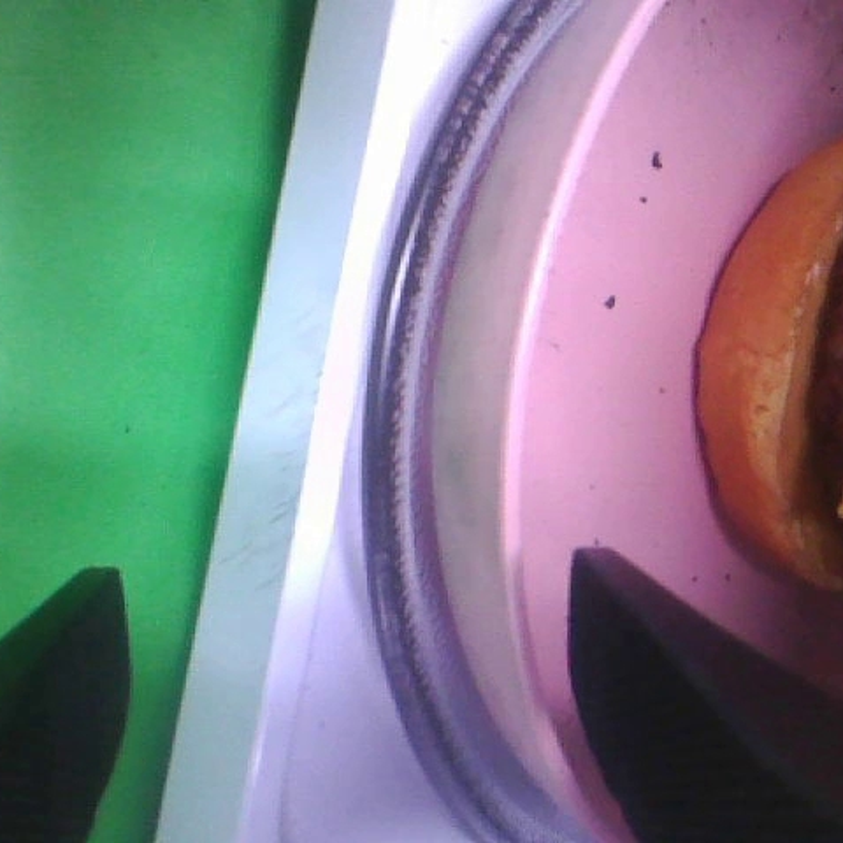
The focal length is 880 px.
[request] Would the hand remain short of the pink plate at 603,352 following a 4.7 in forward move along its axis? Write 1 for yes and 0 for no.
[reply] 0
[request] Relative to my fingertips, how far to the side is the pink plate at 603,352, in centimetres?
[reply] It's 5.6 cm to the right.
